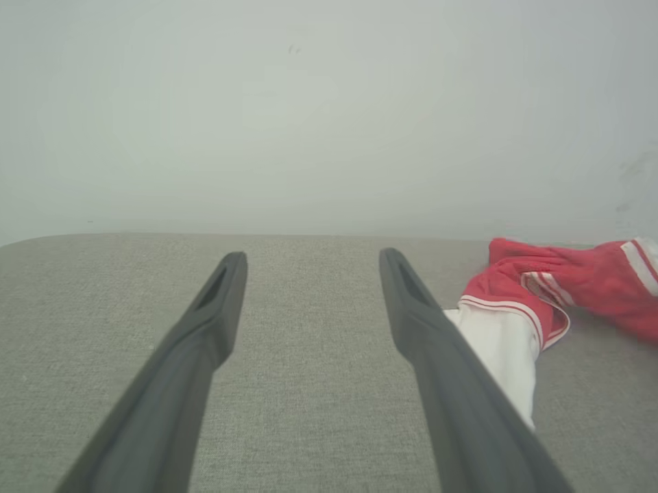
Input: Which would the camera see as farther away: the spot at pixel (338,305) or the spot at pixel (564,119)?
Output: The spot at pixel (564,119).
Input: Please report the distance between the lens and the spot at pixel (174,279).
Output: 0.361 meters.
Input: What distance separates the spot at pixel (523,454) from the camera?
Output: 0.051 meters.
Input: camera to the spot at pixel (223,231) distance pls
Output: 0.663 meters.
